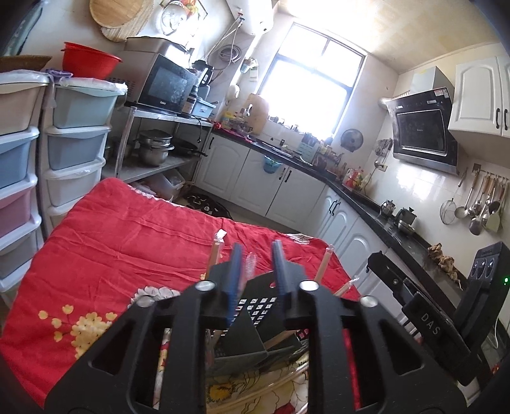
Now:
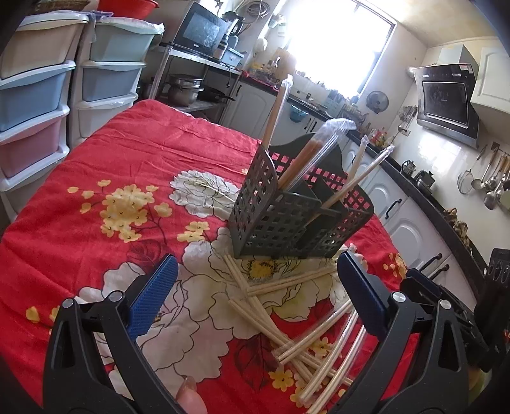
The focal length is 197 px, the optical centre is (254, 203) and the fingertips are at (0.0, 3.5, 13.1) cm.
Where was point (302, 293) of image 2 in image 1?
[261, 404]
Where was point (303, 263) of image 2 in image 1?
[262, 378]
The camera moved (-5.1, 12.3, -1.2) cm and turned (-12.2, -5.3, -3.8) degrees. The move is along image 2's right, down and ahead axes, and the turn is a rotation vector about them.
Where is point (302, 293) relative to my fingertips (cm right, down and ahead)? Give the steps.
Match in image 1: (261, 404)
Lens distortion: too large to triangulate
Estimated depth ~ 22.4 cm
Right of the camera ~ 6.0 cm
Down from the camera ~ 11.3 cm
From the fingertips = (right, down, depth) - fingertips = (6.0, 11.3, 22.4) - (0.0, 3.5, 13.1) = (6.0, 7.8, 9.3) cm
Would closing now pinch that exact spot? no
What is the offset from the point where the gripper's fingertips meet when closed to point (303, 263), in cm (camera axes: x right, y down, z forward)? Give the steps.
Match in image 1: (262, 378)
Lens distortion: too large to triangulate
Estimated depth ~ 25.7 cm
Right of the camera ~ 6.7 cm
Down from the camera ~ 8.3 cm
From the fingertips = (right, down, depth) - fingertips = (6.7, 8.3, 25.7) - (0.0, 3.5, 13.1) = (6.7, 4.8, 12.6) cm
Would closing now pinch that exact spot? no
